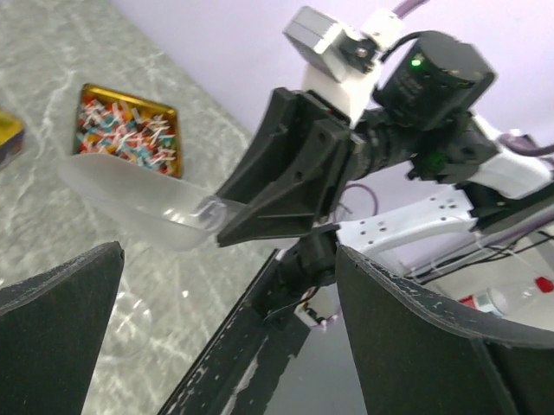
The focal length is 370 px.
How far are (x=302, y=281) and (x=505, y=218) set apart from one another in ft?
0.995

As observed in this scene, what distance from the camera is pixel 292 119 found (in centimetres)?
29.3

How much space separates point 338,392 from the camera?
62.2 centimetres

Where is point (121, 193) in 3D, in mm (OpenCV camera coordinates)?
(-99, -9, 231)

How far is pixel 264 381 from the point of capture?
55.4 centimetres

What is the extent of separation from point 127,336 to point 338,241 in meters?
0.332

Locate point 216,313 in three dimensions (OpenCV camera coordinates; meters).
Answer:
(-0.094, 0.165, 0.574)

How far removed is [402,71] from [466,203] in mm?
330

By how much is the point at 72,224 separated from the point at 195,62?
1.668 feet

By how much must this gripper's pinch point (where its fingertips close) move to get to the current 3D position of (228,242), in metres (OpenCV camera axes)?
(-0.018, 0.009, 0.142)

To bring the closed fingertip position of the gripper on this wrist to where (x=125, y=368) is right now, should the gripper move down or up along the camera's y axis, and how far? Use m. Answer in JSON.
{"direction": "down", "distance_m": 0.188}

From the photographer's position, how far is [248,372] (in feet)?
1.800

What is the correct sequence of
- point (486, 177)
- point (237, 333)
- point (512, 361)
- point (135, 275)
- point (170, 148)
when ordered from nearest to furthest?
point (512, 361), point (486, 177), point (135, 275), point (237, 333), point (170, 148)

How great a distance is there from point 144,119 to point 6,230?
0.315 metres

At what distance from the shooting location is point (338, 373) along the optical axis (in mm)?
641

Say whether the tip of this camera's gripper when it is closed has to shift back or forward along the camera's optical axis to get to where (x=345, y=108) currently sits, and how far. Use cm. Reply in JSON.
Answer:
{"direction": "forward", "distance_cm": 12.2}

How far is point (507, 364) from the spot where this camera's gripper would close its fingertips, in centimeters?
10.6

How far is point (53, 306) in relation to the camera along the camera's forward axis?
91 millimetres

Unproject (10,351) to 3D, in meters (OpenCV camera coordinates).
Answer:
(-0.057, 0.031, 0.074)

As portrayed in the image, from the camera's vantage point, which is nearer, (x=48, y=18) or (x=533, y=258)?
(x=48, y=18)

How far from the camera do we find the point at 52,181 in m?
0.532

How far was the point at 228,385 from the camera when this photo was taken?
1.717 feet

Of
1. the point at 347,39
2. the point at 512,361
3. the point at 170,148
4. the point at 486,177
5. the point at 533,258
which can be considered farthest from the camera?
the point at 533,258

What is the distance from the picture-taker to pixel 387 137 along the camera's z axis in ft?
1.057

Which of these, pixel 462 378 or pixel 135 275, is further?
pixel 135 275

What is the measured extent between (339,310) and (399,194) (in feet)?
0.980
